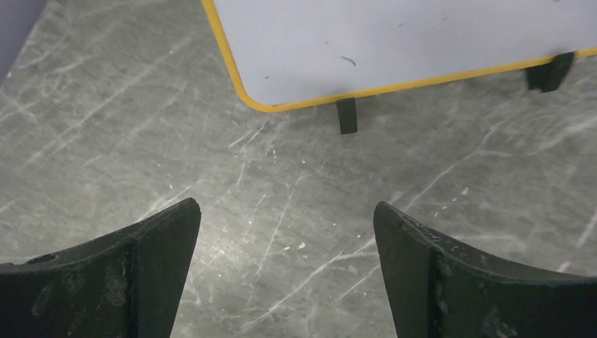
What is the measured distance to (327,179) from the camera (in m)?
0.260

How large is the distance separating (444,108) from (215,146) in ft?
0.649

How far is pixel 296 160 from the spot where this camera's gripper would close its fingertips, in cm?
11.6

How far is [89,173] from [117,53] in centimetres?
11.2

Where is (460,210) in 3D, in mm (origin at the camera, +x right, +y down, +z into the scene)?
(136, 33, 253)

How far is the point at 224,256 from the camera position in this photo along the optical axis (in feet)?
0.874

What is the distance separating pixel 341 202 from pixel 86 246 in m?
0.198

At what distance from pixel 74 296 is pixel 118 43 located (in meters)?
0.274

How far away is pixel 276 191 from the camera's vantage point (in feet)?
0.863

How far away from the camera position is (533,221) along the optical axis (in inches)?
9.81

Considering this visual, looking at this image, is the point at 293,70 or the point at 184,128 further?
the point at 184,128

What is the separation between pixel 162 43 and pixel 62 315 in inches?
10.29

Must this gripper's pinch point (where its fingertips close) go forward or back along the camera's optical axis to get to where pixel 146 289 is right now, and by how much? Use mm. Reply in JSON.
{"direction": "back", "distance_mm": 53}

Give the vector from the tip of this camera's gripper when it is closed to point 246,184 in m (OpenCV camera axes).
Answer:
(-0.038, -0.006, 0.115)

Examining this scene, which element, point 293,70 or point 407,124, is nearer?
point 293,70

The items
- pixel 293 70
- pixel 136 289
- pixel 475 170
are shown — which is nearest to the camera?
pixel 136 289

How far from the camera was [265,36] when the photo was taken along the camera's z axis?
0.184 meters

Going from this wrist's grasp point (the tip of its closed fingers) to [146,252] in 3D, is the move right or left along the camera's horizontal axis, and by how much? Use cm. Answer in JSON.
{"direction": "left", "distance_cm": 4.2}

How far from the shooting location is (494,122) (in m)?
0.251

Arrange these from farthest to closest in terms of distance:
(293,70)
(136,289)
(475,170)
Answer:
(475,170)
(293,70)
(136,289)

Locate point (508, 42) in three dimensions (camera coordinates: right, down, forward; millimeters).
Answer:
(144, -88, 205)

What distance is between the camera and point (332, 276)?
0.854 feet

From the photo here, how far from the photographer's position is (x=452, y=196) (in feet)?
0.831

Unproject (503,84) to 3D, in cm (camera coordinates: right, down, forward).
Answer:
(17.1, -7.2, 25.0)

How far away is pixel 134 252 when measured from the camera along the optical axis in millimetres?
89

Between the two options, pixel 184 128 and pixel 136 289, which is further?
pixel 184 128

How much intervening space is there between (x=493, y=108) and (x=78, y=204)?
0.374m
